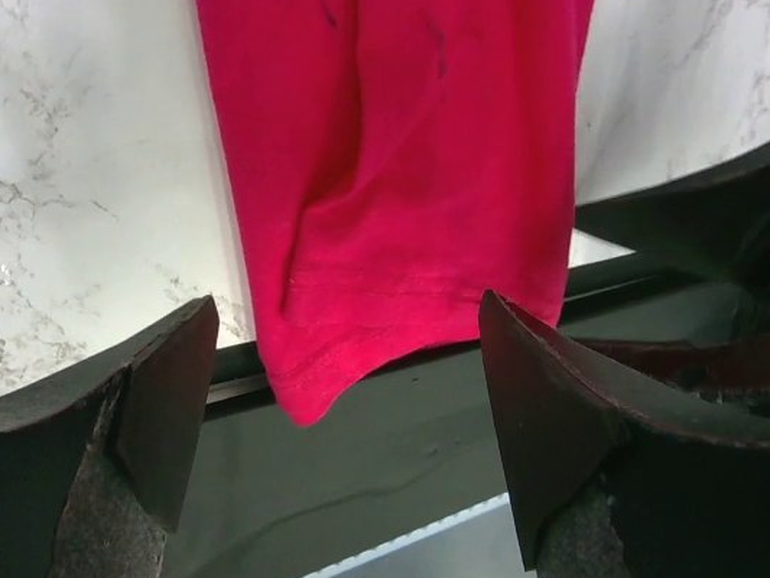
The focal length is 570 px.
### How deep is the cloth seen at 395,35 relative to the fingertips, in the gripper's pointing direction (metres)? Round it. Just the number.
0.10

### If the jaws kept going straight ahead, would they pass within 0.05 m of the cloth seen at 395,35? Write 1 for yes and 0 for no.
1

